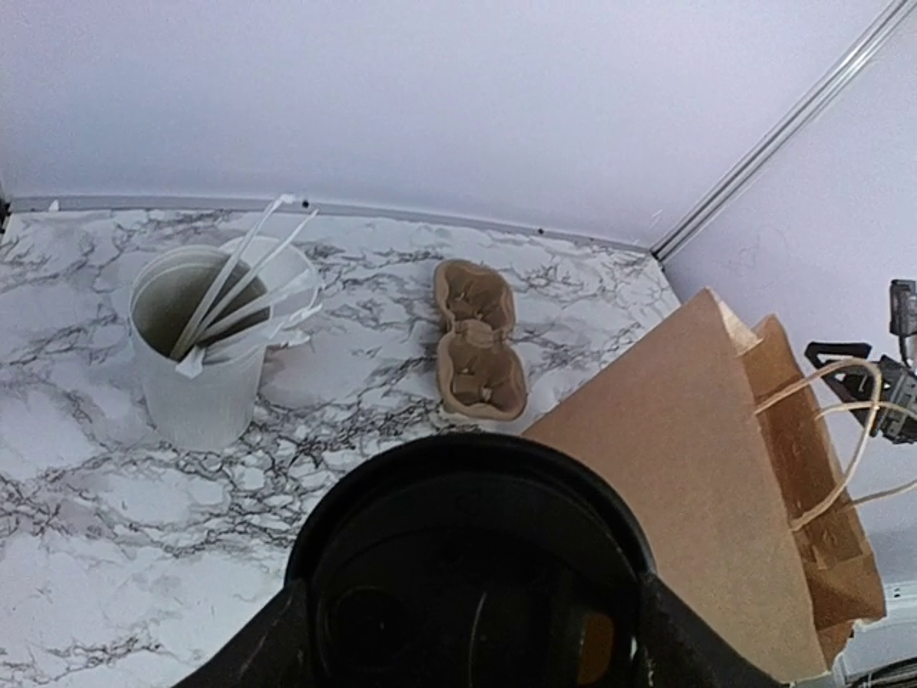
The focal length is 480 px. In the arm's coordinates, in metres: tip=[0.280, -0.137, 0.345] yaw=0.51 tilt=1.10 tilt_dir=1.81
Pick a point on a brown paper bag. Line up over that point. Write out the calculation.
Brown paper bag: pixel (714, 476)
Going straight down, the gripper lands at: (471, 604)
Offset right in the image ≈ 0.200 m
Offset up in the image ≈ 0.076 m
Image right, in the arm's axes = (cos(yaw), sin(yaw)) = (cos(0.51), sin(0.51)) = (0.873, 0.488)
Image up, in the arm's axes = (-sin(yaw), cos(yaw)) = (-0.488, 0.873)
Move = offset right × image right + offset up × image up = 0.200 × (0.873, 0.488) + 0.076 × (-0.488, 0.873) = (0.138, 0.164) m
Goal = tip + move = (0.280, -0.137) + (0.138, 0.164) = (0.418, 0.027) m
Length of the move = √(0.138² + 0.164²) = 0.214 m
Already lined up (within 0.02 m)? 0.214 ≥ 0.02, so no
